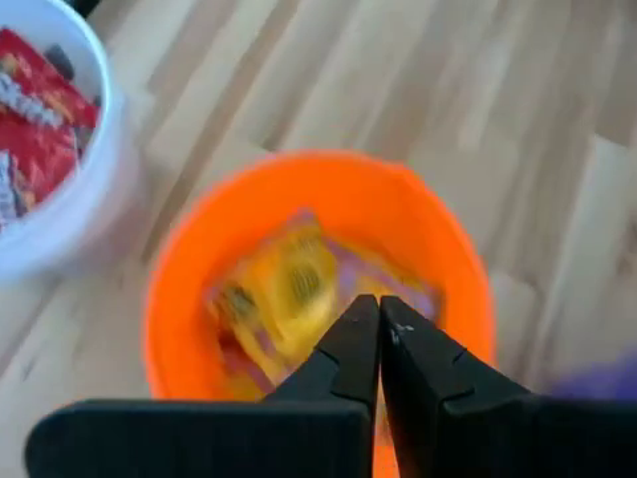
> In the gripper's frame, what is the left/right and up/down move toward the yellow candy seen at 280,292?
Go 42 mm to the left and 42 mm down.
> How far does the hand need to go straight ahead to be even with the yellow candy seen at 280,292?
About 99 mm along the axis.
